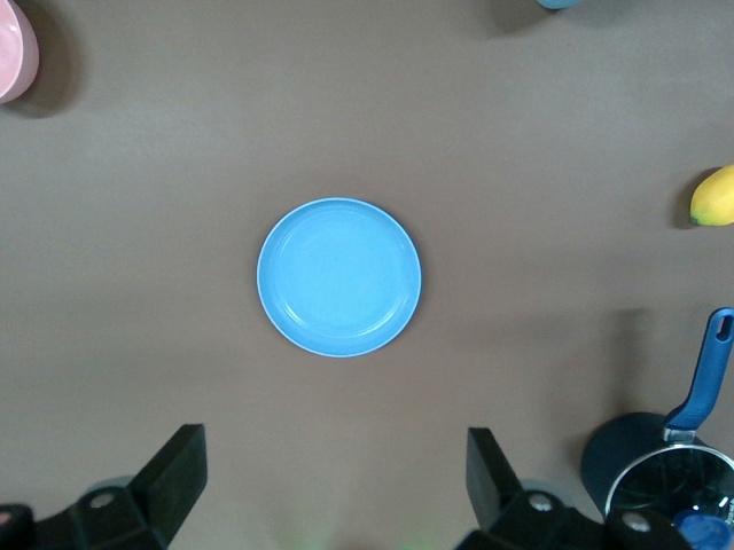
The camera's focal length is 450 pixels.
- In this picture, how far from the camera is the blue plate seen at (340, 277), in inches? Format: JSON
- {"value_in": 21.9}
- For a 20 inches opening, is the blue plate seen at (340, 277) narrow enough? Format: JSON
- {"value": true}
